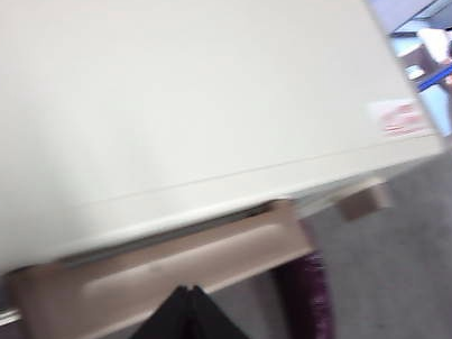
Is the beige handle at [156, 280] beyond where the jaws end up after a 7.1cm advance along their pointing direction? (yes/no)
no
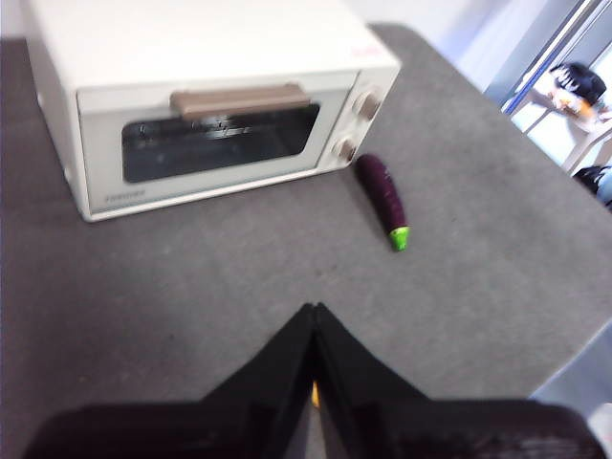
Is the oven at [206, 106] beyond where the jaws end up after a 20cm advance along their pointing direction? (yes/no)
yes
